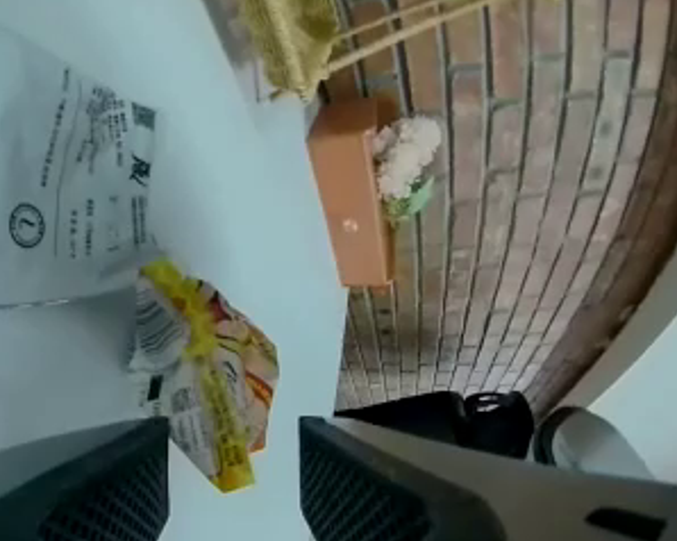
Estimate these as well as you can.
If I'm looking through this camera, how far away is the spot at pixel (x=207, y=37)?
18.4 cm
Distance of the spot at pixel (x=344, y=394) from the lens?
146.1 cm
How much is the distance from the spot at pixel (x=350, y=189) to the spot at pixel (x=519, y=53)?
30.8 cm
